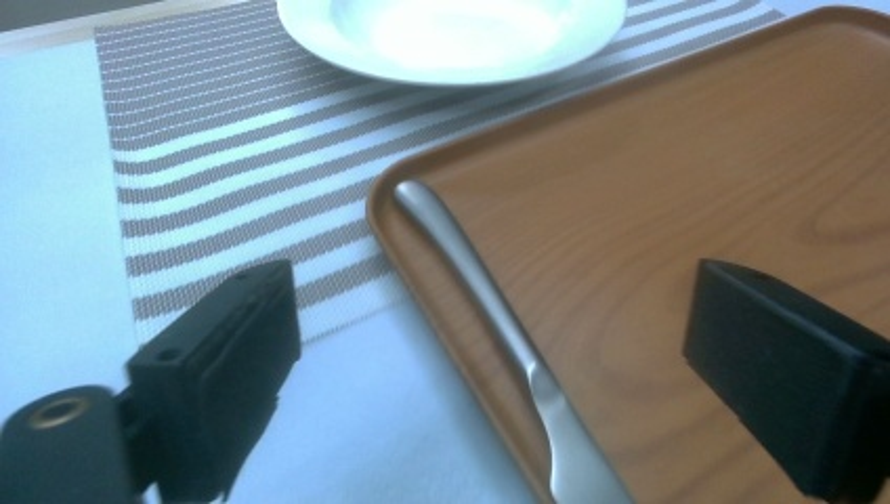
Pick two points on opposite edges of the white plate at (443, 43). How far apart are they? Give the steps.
Real span ≈ 16.5 cm
Opposite edges: (299, 43), (605, 43)
Span in the image = 605 - 299 = 306 px
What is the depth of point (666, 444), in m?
0.150
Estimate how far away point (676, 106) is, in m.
0.260
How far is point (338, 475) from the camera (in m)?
0.146
